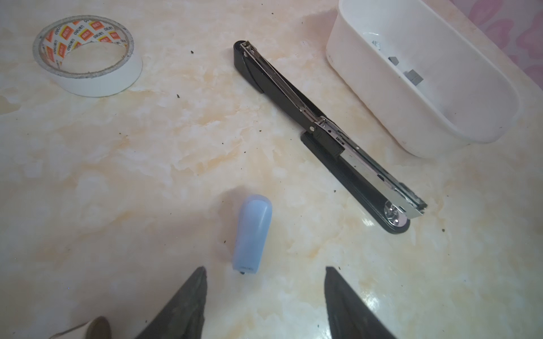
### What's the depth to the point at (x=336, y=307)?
Roughly 7.9 centimeters

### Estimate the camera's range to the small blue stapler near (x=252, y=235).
Roughly 15.5 centimeters

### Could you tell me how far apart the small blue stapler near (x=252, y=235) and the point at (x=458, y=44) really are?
Roughly 37.5 centimeters

